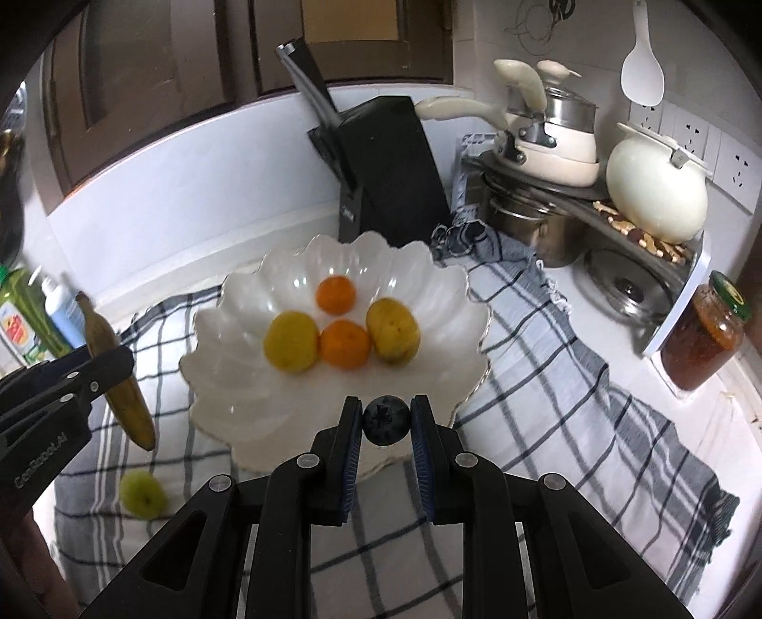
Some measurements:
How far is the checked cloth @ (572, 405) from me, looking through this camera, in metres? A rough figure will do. 0.24 metres
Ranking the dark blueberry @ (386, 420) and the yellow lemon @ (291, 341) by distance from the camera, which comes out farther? The yellow lemon
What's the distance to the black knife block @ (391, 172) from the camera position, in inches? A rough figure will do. 13 inches
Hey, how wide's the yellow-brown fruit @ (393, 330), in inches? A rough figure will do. 2 inches
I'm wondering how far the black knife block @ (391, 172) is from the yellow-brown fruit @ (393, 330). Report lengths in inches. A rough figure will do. 8 inches
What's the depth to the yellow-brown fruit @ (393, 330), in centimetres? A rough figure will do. 27 centimetres
